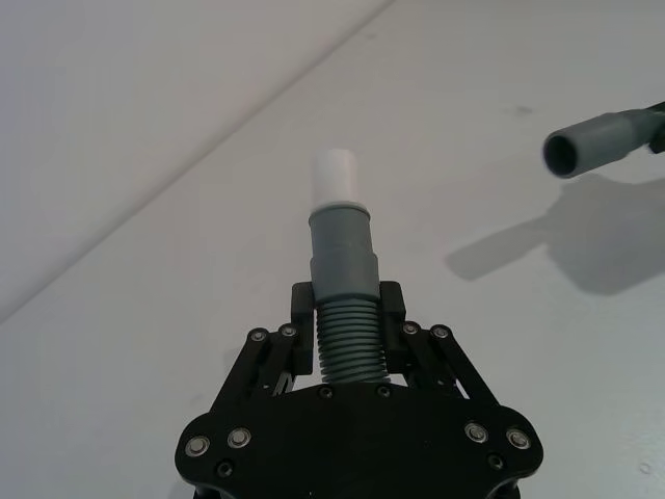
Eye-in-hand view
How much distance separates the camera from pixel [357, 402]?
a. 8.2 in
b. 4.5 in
b.
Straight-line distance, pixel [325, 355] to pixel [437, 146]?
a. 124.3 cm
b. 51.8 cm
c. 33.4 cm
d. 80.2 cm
c.
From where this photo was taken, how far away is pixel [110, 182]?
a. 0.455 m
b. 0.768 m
a.
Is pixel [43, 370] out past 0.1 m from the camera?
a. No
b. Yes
b.
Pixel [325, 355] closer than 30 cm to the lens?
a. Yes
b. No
a.
